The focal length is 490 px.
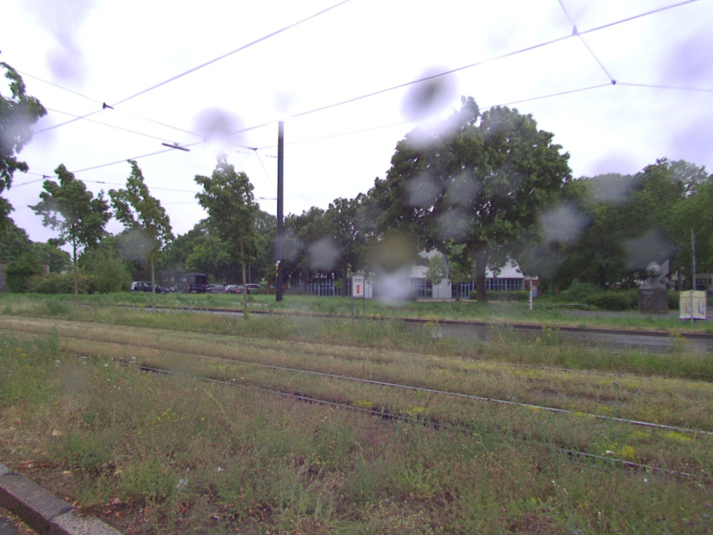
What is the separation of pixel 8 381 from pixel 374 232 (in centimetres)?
3421

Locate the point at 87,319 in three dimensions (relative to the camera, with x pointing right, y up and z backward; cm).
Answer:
(-1089, -205, -1889)

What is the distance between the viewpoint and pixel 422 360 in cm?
925

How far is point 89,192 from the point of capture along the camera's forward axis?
23.0 meters

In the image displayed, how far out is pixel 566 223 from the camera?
29004mm

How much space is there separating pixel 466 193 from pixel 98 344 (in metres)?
21.3

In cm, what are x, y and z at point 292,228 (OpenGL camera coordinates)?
(-704, 414, -5292)

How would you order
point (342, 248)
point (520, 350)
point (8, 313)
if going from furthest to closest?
point (342, 248) > point (8, 313) > point (520, 350)

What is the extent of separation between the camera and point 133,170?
19957 millimetres

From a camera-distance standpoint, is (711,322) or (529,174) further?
(529,174)

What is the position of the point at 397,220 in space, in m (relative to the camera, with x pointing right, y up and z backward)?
(2.73, 3.09, -34.10)

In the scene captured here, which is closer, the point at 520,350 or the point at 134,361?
the point at 134,361

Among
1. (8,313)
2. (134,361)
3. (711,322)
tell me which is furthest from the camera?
(8,313)

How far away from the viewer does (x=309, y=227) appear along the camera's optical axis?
4509cm

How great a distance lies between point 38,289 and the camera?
4200cm

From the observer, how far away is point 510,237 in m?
27.2

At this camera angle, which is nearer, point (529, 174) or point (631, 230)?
point (529, 174)

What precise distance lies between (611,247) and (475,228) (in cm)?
3271

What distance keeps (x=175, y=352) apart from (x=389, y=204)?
1064 inches

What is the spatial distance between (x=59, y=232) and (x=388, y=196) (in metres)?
21.5

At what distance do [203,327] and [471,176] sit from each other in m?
17.6

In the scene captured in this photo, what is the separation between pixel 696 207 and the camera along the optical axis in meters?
48.1

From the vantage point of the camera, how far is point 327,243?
150ft
